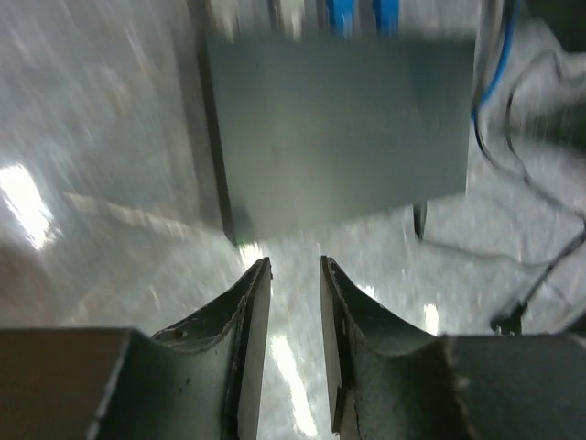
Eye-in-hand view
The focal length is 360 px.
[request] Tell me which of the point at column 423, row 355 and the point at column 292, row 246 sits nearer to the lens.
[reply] The point at column 423, row 355
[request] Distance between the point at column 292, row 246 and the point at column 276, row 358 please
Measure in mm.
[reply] 80 mm
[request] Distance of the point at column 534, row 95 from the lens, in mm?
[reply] 317 mm
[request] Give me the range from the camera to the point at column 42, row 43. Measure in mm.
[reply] 145 mm
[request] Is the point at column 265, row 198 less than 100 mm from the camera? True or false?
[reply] False
